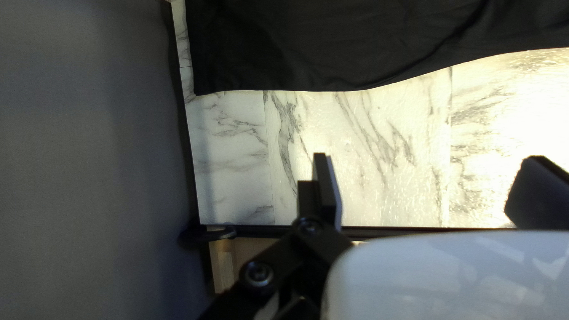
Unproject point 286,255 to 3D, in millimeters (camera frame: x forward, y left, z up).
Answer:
(99, 0, -27)

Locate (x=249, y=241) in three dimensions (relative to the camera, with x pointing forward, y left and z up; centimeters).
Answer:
(63.0, 7.2, -14.5)

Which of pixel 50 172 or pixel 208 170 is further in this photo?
pixel 208 170

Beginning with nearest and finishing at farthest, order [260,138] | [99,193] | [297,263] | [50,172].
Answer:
1. [297,263]
2. [50,172]
3. [99,193]
4. [260,138]

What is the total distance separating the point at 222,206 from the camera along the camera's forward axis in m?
0.633

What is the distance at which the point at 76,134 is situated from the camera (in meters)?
0.417

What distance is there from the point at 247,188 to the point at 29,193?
0.332 meters

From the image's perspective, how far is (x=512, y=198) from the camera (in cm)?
14.5

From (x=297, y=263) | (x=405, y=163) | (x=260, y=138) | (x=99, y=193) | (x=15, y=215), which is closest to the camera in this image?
(x=297, y=263)

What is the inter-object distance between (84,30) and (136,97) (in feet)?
0.382

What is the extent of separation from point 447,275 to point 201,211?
617 millimetres

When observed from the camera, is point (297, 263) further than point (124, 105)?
No

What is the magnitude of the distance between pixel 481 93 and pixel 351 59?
20.5 cm

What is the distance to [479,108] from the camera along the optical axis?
0.495 meters

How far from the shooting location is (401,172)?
0.542 m

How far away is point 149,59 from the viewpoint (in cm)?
54.9

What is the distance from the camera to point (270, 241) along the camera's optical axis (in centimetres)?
62.4

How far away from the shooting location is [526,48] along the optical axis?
46.1cm

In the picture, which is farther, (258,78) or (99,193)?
(258,78)

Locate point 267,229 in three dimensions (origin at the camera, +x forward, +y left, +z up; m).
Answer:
(0.617, 0.035, -0.119)

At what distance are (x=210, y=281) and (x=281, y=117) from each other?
0.403 metres

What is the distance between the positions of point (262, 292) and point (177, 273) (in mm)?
598

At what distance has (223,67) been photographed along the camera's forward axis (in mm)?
572
